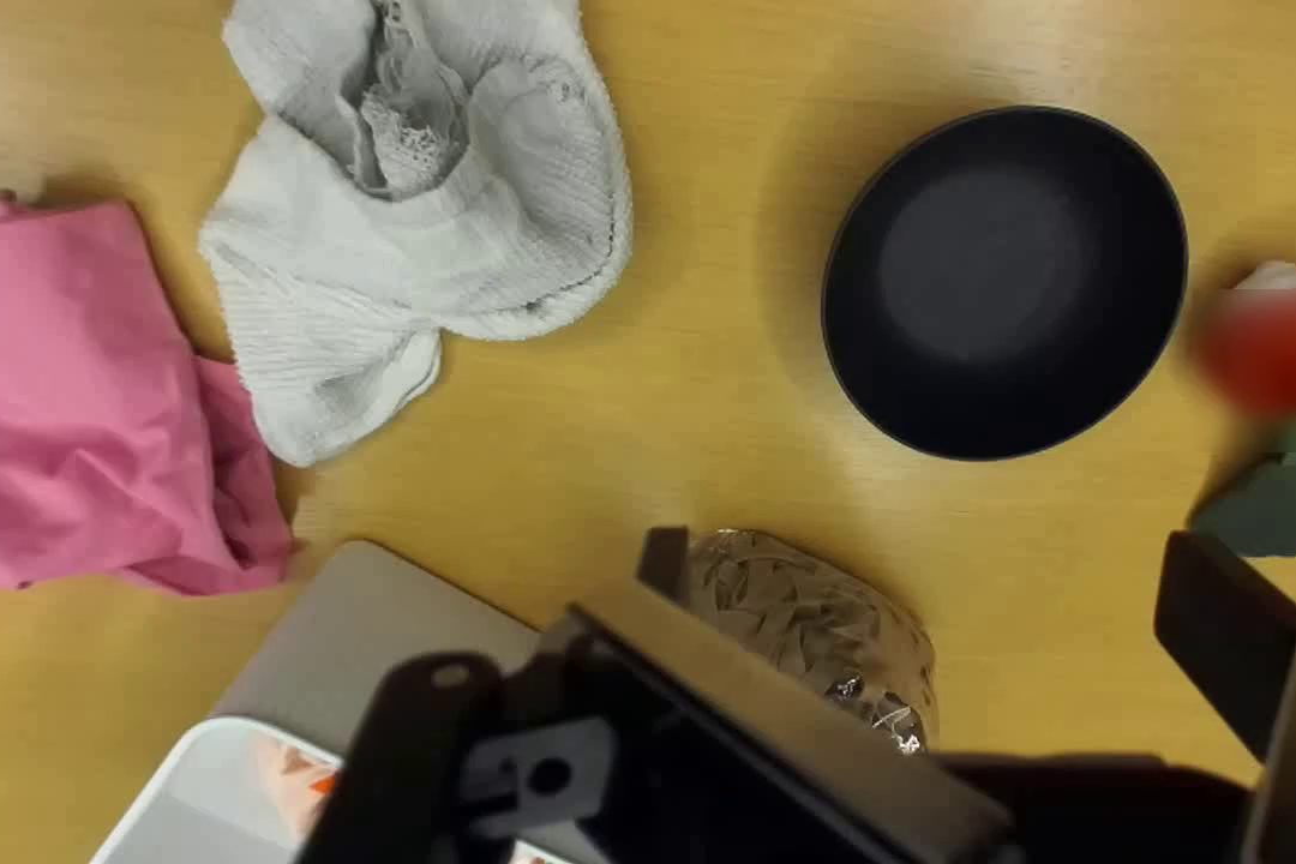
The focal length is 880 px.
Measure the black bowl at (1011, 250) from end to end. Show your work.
Real size ~ 16.7 cm
Edges: (826, 283), (1185, 283)
Apparent size = 1185 - 826 = 359 px
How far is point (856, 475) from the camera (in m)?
0.53
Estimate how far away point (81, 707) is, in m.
0.57
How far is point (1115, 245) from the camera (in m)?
0.44
